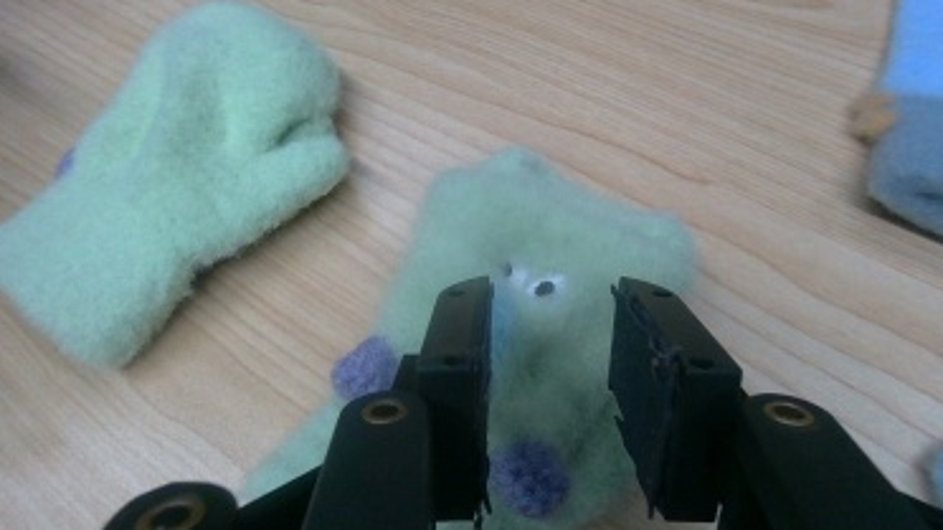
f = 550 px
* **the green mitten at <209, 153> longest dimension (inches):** 4.2
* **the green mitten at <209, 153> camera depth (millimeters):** 153
